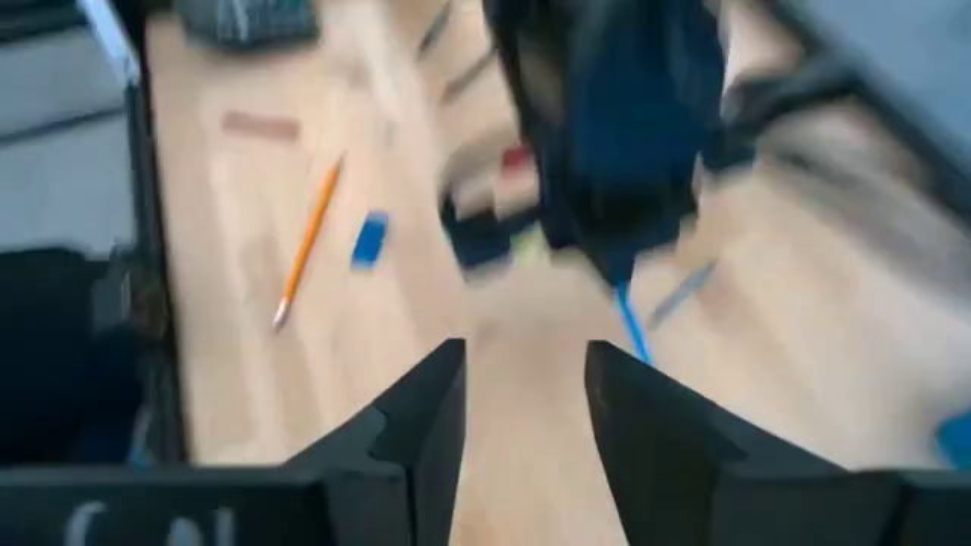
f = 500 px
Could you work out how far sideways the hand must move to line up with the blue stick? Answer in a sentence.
The arm's lateral step to align the jaws with the blue stick is 111 mm right.
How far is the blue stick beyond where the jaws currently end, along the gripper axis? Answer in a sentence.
The approach-axis offset between the TCP and the blue stick is 280 mm.
